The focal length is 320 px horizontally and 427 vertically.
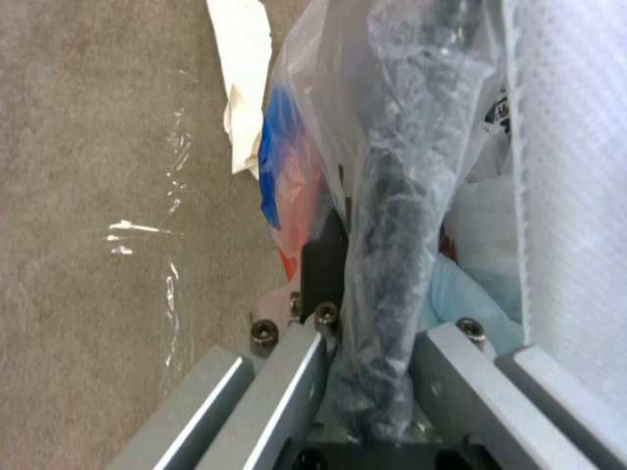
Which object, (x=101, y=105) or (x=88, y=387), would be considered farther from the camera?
(x=101, y=105)

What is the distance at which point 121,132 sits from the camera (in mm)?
454

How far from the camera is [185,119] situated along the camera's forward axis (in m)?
0.477

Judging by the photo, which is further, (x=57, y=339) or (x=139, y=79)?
(x=139, y=79)

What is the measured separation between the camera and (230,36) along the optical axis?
1.587 feet

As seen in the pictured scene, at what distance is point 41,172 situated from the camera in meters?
0.423

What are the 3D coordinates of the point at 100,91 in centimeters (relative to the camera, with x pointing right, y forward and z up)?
(-30.8, 45.9, 15.9)

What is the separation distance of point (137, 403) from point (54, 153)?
0.279m

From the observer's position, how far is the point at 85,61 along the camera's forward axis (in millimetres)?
462

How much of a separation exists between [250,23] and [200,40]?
8.4 centimetres

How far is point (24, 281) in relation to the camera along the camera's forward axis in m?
0.398

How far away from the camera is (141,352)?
41.1 centimetres

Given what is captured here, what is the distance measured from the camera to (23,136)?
42.6 cm

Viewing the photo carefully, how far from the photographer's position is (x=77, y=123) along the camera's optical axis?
0.444 meters

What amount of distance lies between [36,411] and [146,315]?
0.141 meters

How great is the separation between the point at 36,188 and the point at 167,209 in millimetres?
165

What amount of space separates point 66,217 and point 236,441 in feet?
1.559

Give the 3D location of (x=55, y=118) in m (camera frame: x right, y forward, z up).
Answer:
(-0.358, 0.439, 0.123)

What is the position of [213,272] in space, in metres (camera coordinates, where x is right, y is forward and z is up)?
(-0.139, 0.447, -0.038)

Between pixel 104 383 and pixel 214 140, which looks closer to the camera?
pixel 104 383

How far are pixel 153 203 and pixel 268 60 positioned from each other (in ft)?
0.789
